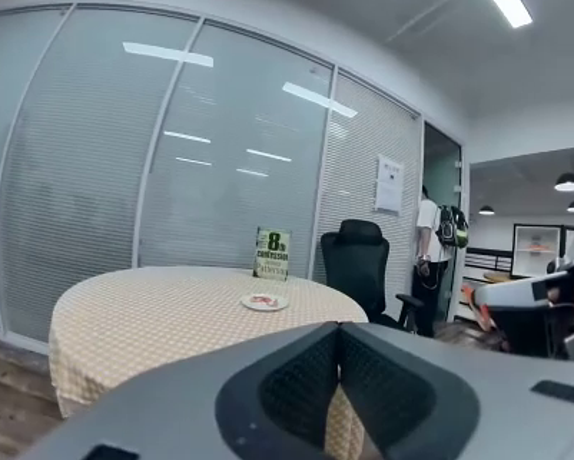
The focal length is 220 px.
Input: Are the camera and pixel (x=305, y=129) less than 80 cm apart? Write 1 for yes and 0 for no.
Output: 0
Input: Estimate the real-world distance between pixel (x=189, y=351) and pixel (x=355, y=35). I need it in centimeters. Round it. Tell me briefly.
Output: From pixel (x=189, y=351) to pixel (x=355, y=35) it is 248 cm.
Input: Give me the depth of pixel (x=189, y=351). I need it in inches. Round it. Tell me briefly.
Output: Along the camera's viewing axis, pixel (x=189, y=351) is 16 in out.
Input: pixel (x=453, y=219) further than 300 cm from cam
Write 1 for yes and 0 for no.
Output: 0
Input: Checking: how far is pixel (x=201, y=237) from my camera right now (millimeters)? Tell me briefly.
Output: Along the camera's viewing axis, pixel (x=201, y=237) is 1273 mm out.
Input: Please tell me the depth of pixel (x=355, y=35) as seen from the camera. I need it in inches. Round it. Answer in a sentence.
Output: From where the picture was taken, pixel (x=355, y=35) is about 60 in away.
